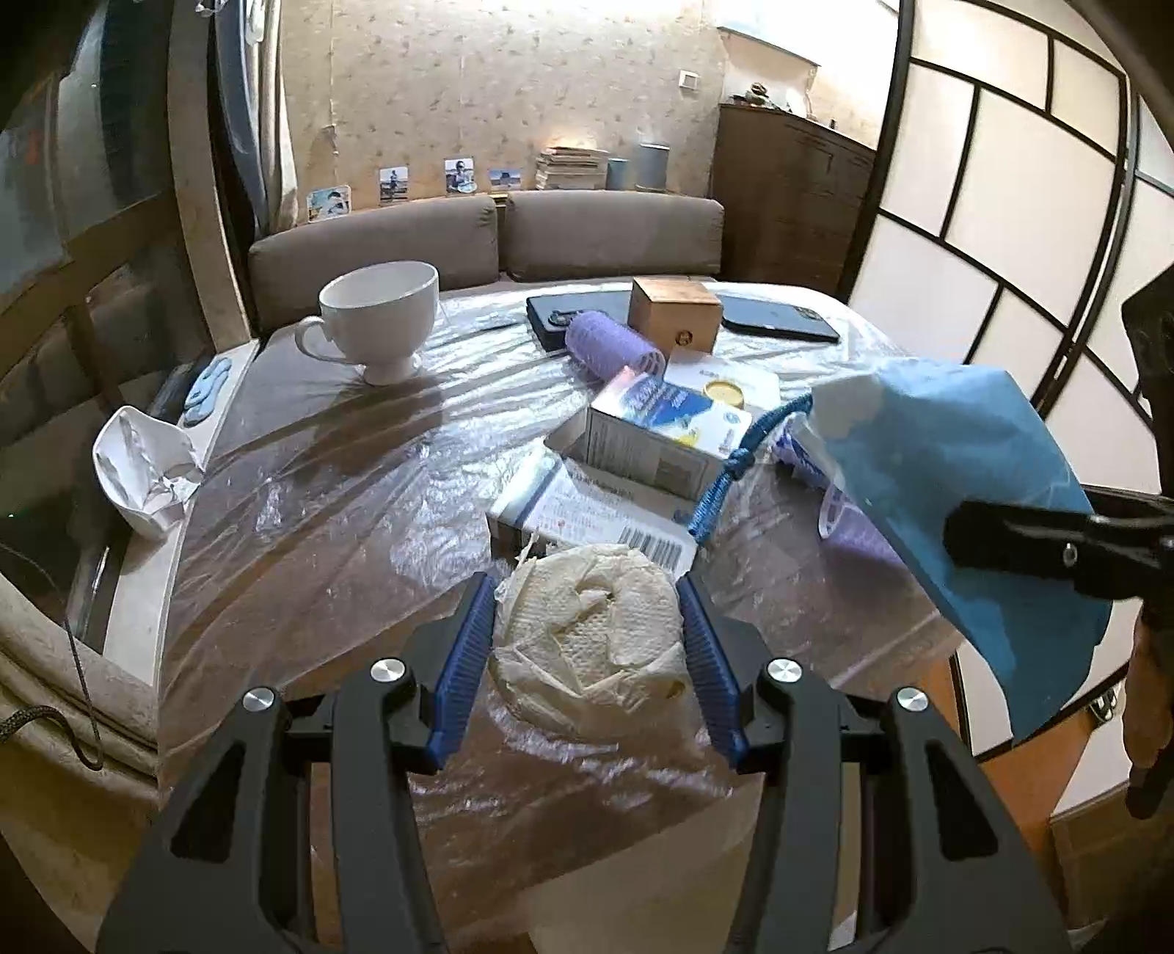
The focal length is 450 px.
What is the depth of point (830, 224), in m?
1.61
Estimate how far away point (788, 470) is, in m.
0.26
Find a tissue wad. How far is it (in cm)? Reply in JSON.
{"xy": [588, 654], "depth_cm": 10.2}
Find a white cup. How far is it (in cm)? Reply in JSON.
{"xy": [376, 310], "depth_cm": 23.6}
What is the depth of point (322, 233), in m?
1.20
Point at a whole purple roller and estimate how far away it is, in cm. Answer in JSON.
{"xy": [601, 343], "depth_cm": 29.2}
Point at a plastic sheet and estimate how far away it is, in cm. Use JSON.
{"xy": [336, 531], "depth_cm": 20.3}
